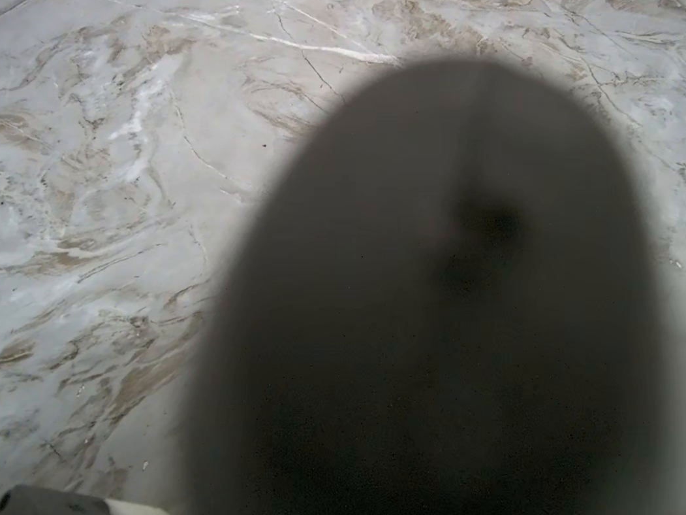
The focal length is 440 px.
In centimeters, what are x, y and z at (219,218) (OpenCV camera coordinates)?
(-9.0, -2.8, 33.8)

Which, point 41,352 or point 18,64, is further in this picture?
point 18,64

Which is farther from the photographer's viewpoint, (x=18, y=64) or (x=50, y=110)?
(x=18, y=64)

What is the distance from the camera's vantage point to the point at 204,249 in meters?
0.326

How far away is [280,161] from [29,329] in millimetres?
195

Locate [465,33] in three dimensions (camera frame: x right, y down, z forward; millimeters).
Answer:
(133, -226, 451)

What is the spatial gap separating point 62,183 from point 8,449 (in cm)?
17.5

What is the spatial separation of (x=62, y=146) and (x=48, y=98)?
0.058 meters

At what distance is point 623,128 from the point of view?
15.26 inches

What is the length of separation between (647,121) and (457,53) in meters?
0.197

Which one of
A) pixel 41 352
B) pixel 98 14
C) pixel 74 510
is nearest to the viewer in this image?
pixel 74 510

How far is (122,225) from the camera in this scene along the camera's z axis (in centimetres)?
33.6

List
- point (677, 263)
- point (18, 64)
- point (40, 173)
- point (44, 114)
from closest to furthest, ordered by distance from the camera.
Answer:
1. point (677, 263)
2. point (40, 173)
3. point (44, 114)
4. point (18, 64)

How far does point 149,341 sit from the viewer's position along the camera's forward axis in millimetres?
295

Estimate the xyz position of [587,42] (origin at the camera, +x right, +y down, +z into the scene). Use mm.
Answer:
(272, -223, 449)

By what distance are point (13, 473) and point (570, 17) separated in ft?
2.001

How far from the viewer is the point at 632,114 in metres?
0.397

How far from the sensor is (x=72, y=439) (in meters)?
0.269

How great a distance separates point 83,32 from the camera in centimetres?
43.8

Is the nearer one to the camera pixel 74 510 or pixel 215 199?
pixel 74 510

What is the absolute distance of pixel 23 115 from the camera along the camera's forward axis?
38.6 centimetres

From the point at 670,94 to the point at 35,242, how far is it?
1.884ft

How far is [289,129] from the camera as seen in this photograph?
382 millimetres
